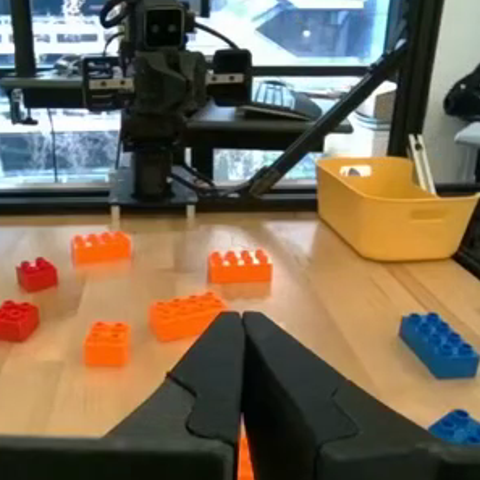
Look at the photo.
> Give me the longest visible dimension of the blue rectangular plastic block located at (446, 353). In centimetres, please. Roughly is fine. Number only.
7
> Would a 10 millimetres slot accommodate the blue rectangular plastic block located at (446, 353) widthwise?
no
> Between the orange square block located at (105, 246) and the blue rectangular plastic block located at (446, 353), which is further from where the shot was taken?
orange square block
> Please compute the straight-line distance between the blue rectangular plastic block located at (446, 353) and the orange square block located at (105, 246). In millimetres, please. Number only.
366
